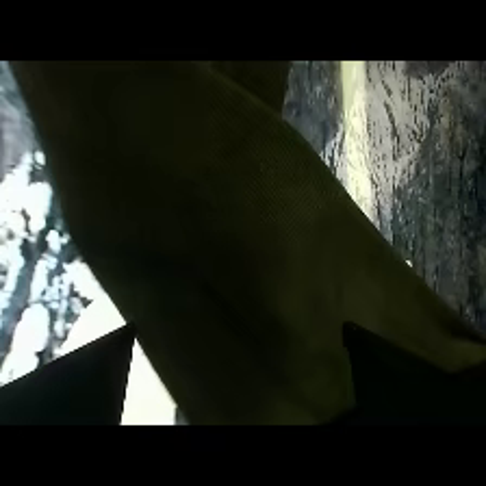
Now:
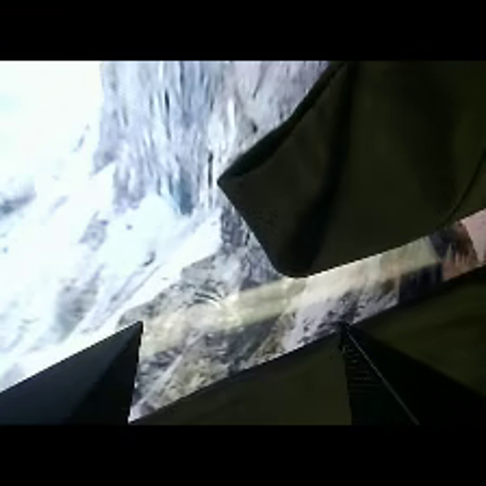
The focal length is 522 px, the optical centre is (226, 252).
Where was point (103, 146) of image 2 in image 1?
out of view
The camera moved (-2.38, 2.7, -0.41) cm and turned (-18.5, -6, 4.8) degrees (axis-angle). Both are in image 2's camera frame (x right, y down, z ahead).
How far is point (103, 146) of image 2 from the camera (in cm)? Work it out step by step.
In image 1: out of view, so can't triangulate
Depth ≈ 22.7 cm
